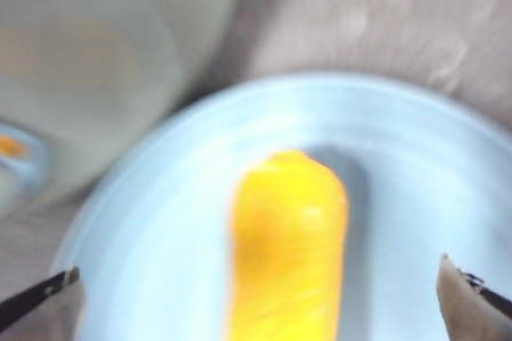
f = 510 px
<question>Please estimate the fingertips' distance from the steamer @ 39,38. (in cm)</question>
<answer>9.2</answer>
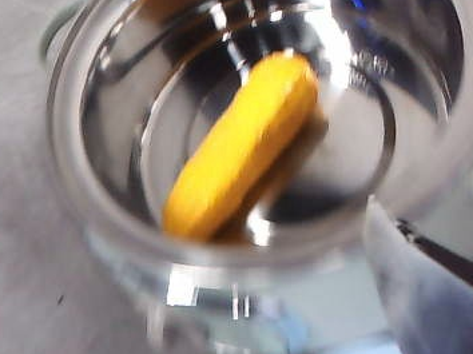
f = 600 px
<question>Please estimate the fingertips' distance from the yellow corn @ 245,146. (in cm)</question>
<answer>21.0</answer>
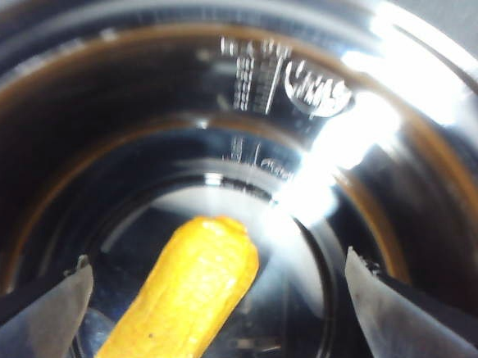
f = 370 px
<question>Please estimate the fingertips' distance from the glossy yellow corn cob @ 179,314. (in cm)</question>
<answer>2.9</answer>
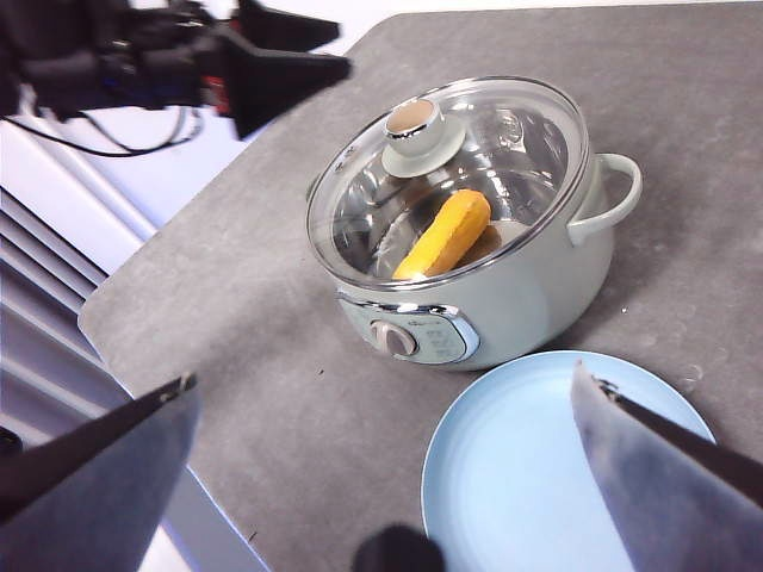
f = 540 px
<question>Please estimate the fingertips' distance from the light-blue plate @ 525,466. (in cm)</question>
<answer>29.9</answer>
